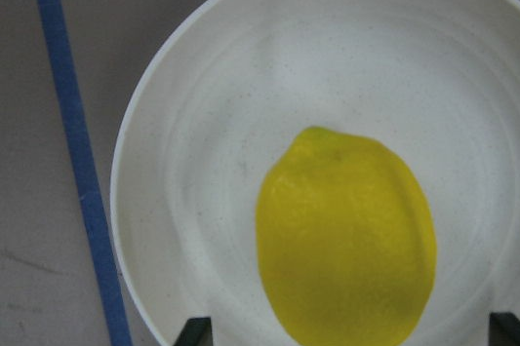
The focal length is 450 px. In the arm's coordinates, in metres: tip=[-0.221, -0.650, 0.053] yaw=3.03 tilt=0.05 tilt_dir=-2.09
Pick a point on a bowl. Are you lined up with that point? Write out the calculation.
Bowl: pixel (395, 47)
Where the gripper would land: (347, 324)
Error right in the image ≈ 0.025 m
Error up in the image ≈ 0.103 m
Image right, in the arm's axes = (cos(yaw), sin(yaw)) = (cos(3.03), sin(3.03)) = (-0.994, 0.111)
Image up, in the arm's axes = (-sin(yaw), cos(yaw)) = (-0.111, -0.994)
Move = error right × image right + error up × image up = 0.025 × (-0.994, 0.111) + 0.103 × (-0.111, -0.994) = (-0.036, -0.100) m
Target = tip + move = (-0.221, -0.650) + (-0.036, -0.100) = (-0.257, -0.750) m
Distance to move = √((-0.036)² + (-0.100)²) = 0.106 m
Lined up (within 0.02 m)? 0.106 ≥ 0.02, so no
